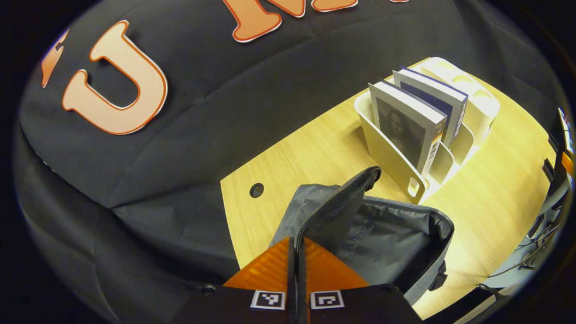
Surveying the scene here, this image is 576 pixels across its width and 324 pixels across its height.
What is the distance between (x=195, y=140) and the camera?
503mm

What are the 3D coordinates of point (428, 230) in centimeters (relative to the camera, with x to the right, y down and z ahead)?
(28.5, 15.9, 27.9)

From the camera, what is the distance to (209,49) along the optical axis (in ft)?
1.039

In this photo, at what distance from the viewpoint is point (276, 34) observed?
0.345 metres

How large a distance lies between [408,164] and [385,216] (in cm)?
13.4

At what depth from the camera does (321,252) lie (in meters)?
0.112

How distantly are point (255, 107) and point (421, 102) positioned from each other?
0.418 meters

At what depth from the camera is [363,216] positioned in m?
0.365

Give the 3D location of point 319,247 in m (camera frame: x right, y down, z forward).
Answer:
(0.022, 0.069, 0.119)

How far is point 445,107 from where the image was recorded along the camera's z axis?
239 mm

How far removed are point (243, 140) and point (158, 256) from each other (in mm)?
678

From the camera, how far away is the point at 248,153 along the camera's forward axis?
644mm

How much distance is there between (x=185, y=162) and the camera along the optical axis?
54.9cm

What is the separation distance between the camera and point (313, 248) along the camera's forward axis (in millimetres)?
119

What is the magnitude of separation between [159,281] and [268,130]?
0.813 m

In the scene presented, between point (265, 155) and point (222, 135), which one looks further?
point (265, 155)

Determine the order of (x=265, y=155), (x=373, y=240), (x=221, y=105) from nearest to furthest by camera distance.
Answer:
(x=373, y=240) < (x=221, y=105) < (x=265, y=155)

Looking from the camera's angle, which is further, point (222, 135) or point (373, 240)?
point (222, 135)

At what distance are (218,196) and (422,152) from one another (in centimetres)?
73.2

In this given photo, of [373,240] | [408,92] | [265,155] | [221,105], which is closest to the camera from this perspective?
[408,92]

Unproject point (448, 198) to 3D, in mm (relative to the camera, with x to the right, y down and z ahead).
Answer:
(384, 99, 320)

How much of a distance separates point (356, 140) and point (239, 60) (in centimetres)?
41.3

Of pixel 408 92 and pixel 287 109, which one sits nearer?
pixel 408 92
